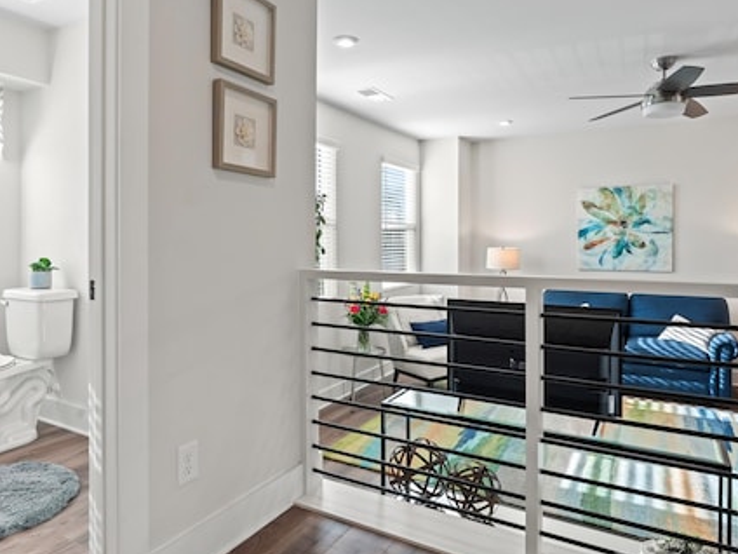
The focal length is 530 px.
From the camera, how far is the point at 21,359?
3.05 meters

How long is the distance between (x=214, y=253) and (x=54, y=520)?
1311 millimetres

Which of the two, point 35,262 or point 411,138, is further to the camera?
point 411,138

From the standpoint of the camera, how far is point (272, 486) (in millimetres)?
2124

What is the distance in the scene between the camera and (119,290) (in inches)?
59.0

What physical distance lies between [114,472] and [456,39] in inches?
113

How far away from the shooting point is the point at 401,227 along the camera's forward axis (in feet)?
19.3

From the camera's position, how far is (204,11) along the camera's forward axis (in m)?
1.72

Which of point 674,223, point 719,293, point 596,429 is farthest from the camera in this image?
point 674,223

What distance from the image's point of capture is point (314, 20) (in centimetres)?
223

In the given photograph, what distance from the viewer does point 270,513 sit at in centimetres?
211

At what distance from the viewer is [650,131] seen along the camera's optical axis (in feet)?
18.0

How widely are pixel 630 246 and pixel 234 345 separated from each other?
4.96 m

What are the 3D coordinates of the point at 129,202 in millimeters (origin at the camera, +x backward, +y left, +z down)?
(-1514, 690, -216)

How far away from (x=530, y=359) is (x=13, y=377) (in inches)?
107

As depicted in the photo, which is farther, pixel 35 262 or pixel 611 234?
pixel 611 234

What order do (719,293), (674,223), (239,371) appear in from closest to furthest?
(719,293) → (239,371) → (674,223)

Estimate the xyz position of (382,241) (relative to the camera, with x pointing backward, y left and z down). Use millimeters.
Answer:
(-5396, -128, -374)

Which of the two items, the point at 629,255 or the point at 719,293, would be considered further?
the point at 629,255

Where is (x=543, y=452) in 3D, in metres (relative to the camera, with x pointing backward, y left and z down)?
(-1.92, -0.61, 0.60)

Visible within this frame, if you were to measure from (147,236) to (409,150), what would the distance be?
473 centimetres

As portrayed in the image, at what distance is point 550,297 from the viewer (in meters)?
5.68

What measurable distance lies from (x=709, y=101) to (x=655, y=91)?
1.58 m
